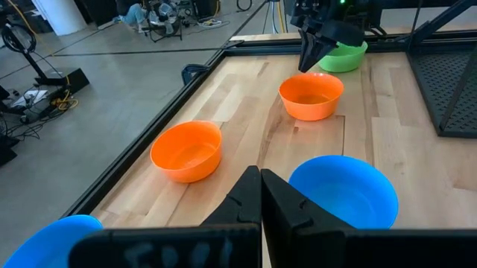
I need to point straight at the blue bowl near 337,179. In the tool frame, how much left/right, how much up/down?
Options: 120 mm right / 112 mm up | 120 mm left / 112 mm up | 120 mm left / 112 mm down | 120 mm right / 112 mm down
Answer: 120 mm right / 112 mm down
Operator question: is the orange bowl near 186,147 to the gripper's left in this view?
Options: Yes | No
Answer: Yes
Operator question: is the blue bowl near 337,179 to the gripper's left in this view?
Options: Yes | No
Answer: No
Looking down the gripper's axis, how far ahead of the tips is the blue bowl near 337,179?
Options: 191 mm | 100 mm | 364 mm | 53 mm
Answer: 191 mm
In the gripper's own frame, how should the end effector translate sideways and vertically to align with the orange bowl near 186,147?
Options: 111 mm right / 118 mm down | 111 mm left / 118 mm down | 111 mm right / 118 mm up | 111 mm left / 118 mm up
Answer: 111 mm left / 118 mm down
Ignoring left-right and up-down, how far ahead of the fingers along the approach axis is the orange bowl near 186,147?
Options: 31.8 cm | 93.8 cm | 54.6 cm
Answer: 31.8 cm
